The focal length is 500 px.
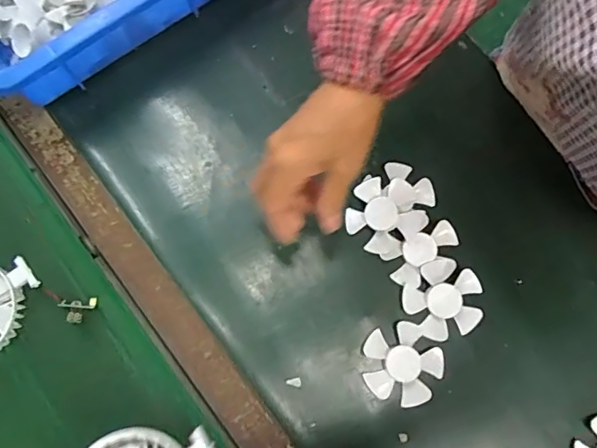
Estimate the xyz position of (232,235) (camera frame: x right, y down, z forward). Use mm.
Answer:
(-65, 12, 491)

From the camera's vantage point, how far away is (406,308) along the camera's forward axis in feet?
1.503

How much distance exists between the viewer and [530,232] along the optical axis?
1.551 feet

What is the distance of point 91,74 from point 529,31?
1.322 ft

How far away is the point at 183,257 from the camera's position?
18.75 inches

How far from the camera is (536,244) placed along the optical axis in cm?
47.3

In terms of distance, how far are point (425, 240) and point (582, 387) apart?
0.628 feet

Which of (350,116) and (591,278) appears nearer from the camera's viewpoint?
(350,116)

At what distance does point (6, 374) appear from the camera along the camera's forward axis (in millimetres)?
457

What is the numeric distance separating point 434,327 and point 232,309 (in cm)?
18.6

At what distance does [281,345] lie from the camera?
1.502 feet

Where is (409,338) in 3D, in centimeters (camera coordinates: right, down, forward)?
(10.1, 10.4, 45.3)

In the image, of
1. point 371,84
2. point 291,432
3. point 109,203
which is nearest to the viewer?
point 371,84

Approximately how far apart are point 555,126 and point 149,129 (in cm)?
37.7

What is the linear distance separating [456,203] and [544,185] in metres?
0.084

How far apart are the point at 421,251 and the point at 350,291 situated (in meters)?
0.076

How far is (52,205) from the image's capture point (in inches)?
19.53

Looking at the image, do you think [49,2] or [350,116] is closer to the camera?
[350,116]

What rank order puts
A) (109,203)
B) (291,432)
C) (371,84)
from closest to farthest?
1. (371,84)
2. (291,432)
3. (109,203)

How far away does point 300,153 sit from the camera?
1.131 feet

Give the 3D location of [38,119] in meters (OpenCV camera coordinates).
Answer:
(-0.259, -0.104, 0.496)

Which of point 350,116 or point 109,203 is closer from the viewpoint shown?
point 350,116

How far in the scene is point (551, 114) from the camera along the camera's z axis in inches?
16.57
